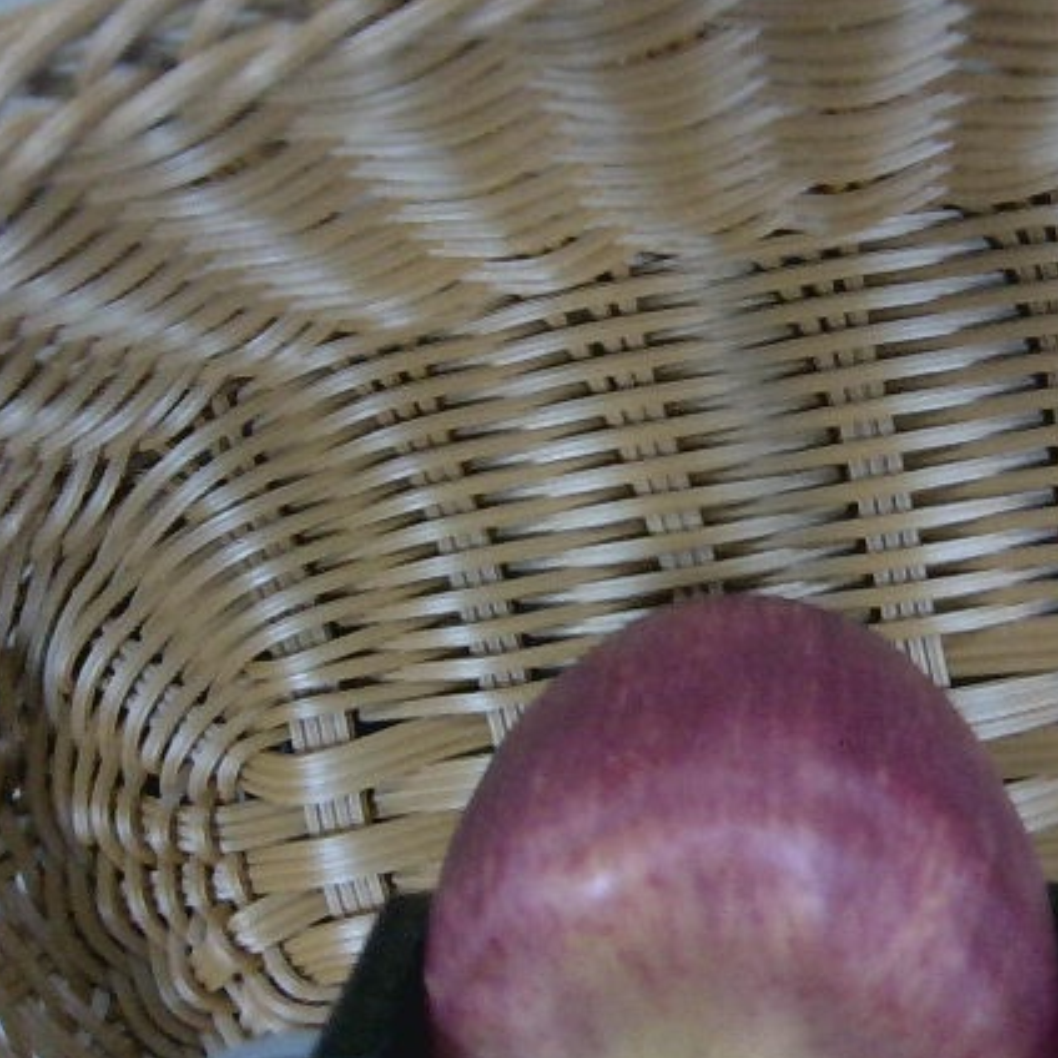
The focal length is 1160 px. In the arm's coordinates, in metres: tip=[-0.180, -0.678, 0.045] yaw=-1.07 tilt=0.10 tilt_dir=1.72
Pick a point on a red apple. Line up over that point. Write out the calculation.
Red apple: pixel (739, 882)
Spot straight below the gripper: (734, 931)
Offset right in the image ~ 0.002 m
Offset up in the image ~ 0.023 m
Image right, in the arm's axes = (cos(yaw), sin(yaw)) = (cos(-1.07), sin(-1.07)) = (0.480, -0.877)
Image up, in the arm's axes = (-sin(yaw), cos(yaw)) = (0.877, 0.480)
Move = offset right * image right + offset up * image up = 0.002 * (0.480, -0.877) + 0.023 * (0.877, 0.480) = (0.021, 0.009) m
New position = tip + move = (-0.180, -0.678) + (0.021, 0.009) = (-0.159, -0.669) m
Length of the move = sqrt(0.021**2 + 0.009**2) = 0.023 m
Lined up before the move (within 0.02 m)? 0.023 >= 0.02, so no
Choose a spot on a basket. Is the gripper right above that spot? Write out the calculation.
Basket: pixel (363, 308)
Spot straight below the gripper: (734, 931)
Offset right in the image ~ -0.054 m
Offset up in the image ~ 0.088 m
Image right, in the arm's axes = (cos(yaw), sin(yaw)) = (cos(-1.07), sin(-1.07)) = (0.480, -0.877)
Image up, in the arm's axes = (-sin(yaw), cos(yaw)) = (0.877, 0.480)
Move = offset right * image right + offset up * image up = -0.054 * (0.480, -0.877) + 0.088 * (0.877, 0.480) = (0.051, 0.090) m
New position = tip + move = (-0.180, -0.678) + (0.051, 0.090) = (-0.129, -0.588) m
Length of the move = sqrt(0.051**2 + 0.090**2) = 0.103 m
Lined up (within 0.02 m)? 0.103 >= 0.02, so no
